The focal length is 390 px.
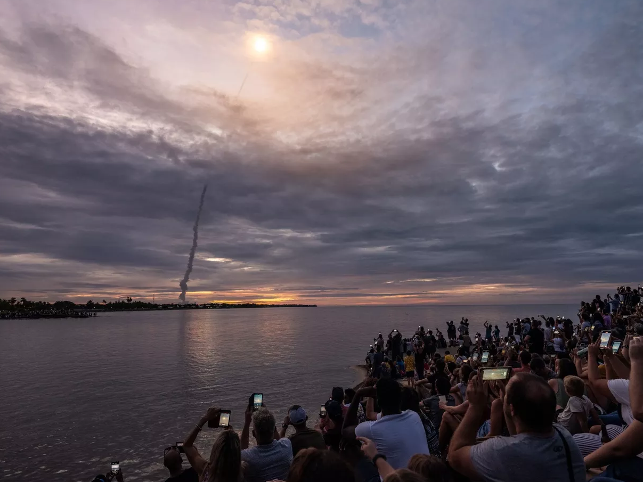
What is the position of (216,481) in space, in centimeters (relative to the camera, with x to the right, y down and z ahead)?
(-102, 234, 382)

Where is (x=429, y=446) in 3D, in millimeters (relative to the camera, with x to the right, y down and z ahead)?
(1427, 2713, 5100)

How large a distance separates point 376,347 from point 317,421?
1319 centimetres

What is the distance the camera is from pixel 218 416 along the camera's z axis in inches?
216

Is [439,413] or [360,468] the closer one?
[360,468]

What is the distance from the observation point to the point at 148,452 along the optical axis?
17.6 metres

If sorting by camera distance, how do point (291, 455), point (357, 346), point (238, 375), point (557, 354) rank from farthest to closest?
point (357, 346) → point (238, 375) → point (557, 354) → point (291, 455)

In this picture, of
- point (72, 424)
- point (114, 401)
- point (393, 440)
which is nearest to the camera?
point (393, 440)

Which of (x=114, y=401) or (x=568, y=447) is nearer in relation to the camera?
(x=568, y=447)

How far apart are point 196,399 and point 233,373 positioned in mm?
11434

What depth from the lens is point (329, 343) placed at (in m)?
66.4

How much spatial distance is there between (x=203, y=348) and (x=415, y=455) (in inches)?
2607

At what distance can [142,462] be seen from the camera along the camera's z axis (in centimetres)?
1651

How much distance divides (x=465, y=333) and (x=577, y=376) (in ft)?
103

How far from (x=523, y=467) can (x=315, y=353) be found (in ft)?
171

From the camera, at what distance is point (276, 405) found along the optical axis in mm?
25182

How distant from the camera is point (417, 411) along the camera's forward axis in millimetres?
5757

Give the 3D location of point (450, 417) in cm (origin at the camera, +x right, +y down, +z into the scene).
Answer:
(146, 200, 438)

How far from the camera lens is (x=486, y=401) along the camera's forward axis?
9.57ft

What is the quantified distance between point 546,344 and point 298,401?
1661cm

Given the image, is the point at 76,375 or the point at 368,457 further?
the point at 76,375

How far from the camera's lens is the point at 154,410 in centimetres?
2526

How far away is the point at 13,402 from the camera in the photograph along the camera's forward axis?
28.5 metres
